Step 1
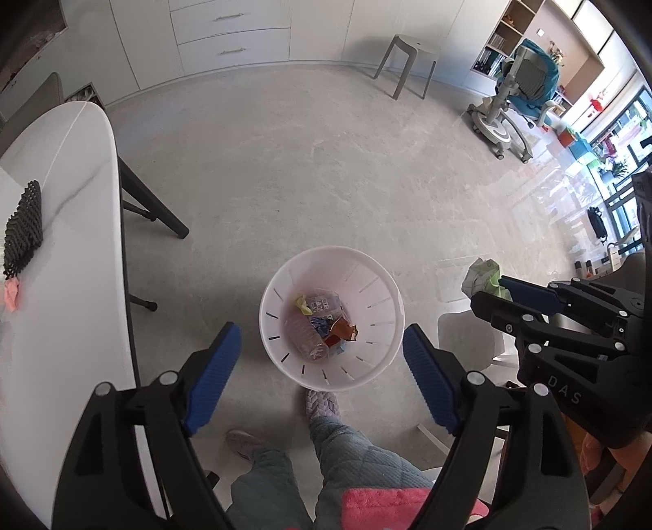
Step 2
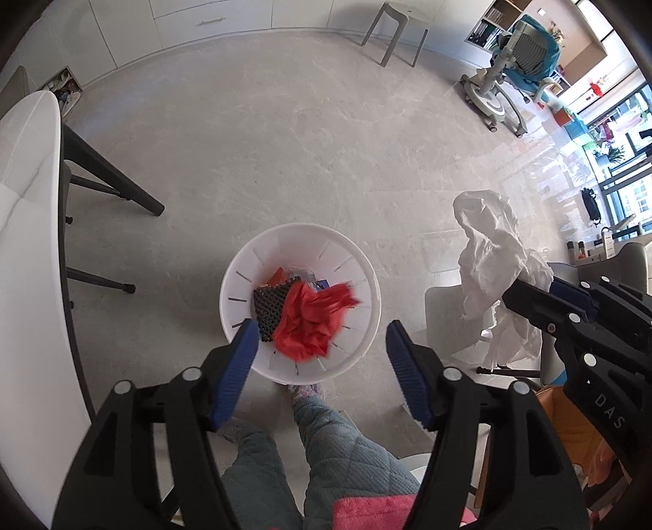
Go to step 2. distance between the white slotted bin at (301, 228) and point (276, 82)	45.9 inches
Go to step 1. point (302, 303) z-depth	23.8 inches
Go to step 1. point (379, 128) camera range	50.4 inches
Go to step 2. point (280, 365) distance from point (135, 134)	52.7 inches
